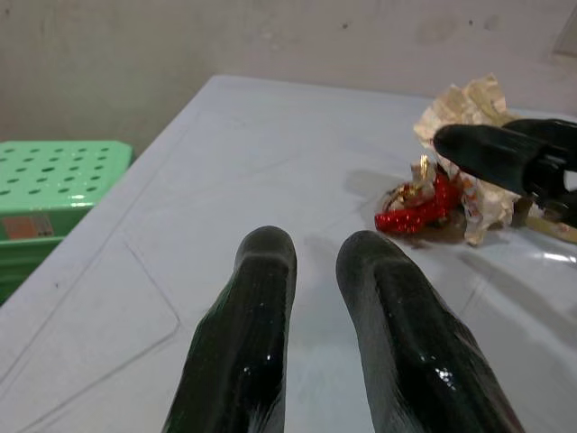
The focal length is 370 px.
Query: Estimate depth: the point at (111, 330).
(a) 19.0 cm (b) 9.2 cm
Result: (a) 19.0 cm
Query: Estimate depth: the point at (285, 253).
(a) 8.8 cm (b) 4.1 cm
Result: (a) 8.8 cm
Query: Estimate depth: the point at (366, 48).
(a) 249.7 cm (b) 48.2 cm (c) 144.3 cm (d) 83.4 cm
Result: (d) 83.4 cm
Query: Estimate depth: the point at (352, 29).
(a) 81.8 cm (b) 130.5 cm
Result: (a) 81.8 cm
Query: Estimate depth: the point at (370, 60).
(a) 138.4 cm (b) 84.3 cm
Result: (b) 84.3 cm
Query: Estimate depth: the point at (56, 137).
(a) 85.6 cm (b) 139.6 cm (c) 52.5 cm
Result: (a) 85.6 cm
